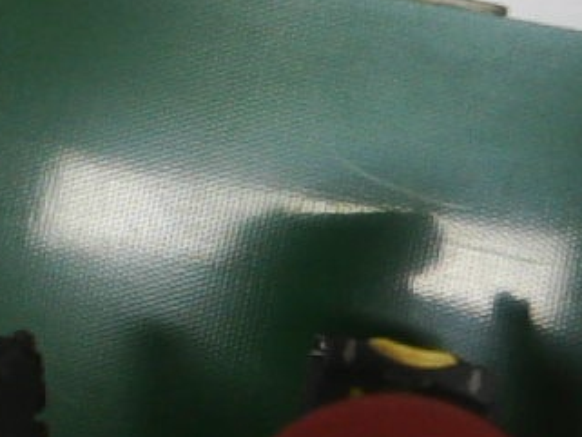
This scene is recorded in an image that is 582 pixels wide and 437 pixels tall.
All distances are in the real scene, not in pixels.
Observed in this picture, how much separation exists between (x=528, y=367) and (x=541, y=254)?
0.021 metres

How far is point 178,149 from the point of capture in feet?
0.557

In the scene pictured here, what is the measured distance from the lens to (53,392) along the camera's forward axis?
169 mm

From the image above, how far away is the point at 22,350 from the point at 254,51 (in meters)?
0.076

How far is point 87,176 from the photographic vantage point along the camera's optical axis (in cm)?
17.1

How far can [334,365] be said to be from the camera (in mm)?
143

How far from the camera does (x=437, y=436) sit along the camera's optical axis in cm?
10.3

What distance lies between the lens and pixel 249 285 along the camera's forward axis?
168mm

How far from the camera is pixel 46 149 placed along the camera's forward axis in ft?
0.562

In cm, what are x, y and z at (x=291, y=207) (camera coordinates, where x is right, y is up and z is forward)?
(0.0, 0.2, 16.8)

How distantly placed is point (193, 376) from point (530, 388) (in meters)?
0.062

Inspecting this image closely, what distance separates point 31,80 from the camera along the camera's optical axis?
17.2cm

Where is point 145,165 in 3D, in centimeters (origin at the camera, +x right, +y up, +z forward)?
(-2.8, 1.0, 17.0)

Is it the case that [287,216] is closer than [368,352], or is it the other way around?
[368,352]

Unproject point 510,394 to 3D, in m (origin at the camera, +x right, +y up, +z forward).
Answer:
(0.040, -0.032, 0.164)

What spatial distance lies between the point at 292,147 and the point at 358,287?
1.15 inches

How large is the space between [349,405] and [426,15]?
0.088m

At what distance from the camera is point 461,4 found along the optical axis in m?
0.169

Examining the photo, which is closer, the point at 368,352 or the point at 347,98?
the point at 368,352

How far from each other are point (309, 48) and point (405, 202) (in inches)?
1.36
